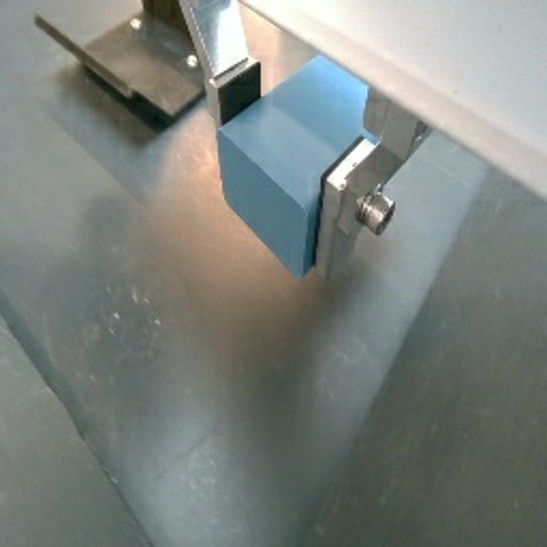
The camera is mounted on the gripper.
**Of the spot at column 327, row 295 and the spot at column 263, row 214, is the latter farther from the camera? Reply YES or NO.**
NO.

**Give the range difference of the spot at column 492, row 227 relative to the spot at column 242, row 513. Report lengths in meters.**
0.042

**Estimate depth: the spot at column 353, row 233. Report lengths in meters.**
0.115

**How far away from the viewer does the spot at column 362, row 389 sit? Report lengths in meters.**
0.169

**Quick check: how far is the spot at column 199, row 387 from the spot at column 327, row 295? Report lengths in meters.**
0.081

